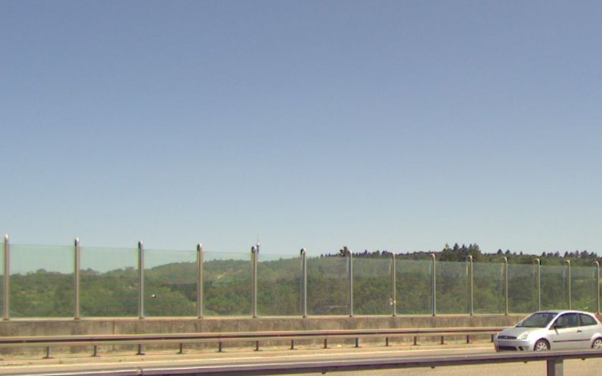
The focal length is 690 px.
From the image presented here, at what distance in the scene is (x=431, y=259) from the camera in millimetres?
28590

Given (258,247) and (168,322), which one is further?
(258,247)

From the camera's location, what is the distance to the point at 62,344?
2191 centimetres

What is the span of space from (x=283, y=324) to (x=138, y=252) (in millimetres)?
5719

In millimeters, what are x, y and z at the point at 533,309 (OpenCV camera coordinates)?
(10697, 5322, 30400)

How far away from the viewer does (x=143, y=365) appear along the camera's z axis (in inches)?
674

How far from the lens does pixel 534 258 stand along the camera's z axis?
3124 centimetres

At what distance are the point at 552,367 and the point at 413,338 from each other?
466 inches

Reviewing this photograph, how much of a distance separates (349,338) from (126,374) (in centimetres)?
1298

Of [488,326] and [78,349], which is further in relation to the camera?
[488,326]

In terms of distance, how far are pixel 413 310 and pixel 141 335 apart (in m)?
11.3

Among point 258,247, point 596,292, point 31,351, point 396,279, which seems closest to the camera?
point 31,351

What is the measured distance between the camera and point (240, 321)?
24.4 meters

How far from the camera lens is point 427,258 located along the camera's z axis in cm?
2865

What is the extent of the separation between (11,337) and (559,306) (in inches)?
924

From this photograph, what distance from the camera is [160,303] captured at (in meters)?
23.5

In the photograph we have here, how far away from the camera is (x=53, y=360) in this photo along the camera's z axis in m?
19.4

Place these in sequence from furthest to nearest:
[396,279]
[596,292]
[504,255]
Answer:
1. [596,292]
2. [504,255]
3. [396,279]

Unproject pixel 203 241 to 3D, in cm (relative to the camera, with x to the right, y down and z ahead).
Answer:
(-337, 185, 2434)

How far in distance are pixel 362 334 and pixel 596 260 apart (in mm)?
13878

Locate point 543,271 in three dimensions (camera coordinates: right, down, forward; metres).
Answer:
(11.36, 3.73, 31.14)

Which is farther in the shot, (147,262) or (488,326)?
(488,326)

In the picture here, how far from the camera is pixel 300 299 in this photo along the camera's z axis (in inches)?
1020
